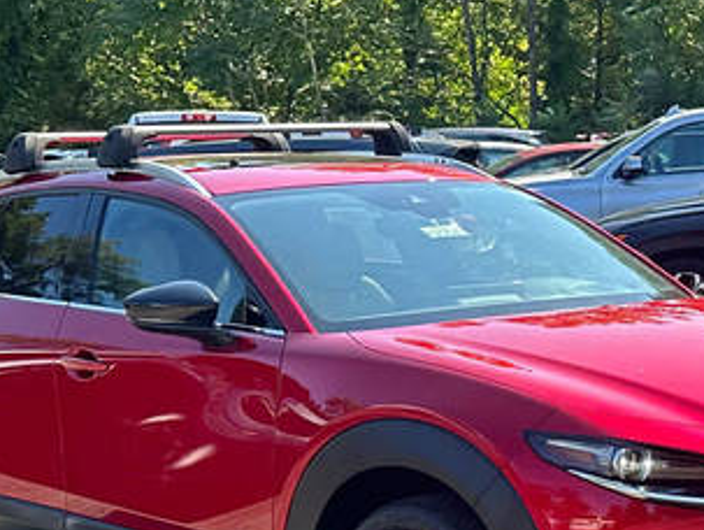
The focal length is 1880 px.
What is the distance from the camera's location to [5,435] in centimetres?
617

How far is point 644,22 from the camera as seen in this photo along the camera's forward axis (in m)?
41.6

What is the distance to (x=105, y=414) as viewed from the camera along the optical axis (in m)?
5.75

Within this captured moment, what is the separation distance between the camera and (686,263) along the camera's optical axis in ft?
42.0

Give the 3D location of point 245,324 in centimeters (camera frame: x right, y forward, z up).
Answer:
(-31, 544, -17)

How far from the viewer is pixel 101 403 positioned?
5768 millimetres

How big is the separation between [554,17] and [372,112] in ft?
20.9

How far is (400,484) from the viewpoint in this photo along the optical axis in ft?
16.3

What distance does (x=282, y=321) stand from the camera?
210 inches

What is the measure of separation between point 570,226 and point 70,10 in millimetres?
41159

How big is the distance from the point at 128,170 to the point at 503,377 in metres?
1.89

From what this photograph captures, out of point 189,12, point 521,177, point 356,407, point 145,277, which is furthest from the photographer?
point 189,12

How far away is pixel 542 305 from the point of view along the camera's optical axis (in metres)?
5.61

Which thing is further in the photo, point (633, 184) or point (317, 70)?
point (317, 70)

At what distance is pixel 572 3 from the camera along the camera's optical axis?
4835cm

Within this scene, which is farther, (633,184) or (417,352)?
(633,184)

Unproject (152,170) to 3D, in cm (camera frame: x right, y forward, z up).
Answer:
(-64, 609, 30)

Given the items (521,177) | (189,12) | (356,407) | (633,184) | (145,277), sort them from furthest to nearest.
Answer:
1. (189,12)
2. (521,177)
3. (633,184)
4. (145,277)
5. (356,407)

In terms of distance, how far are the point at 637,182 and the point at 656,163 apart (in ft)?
0.72

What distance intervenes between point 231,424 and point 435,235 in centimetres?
97

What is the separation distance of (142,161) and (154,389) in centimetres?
96

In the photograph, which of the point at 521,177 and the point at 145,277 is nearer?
the point at 145,277

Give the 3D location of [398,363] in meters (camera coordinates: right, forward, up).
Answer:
(0.12, 4.97, -0.26)
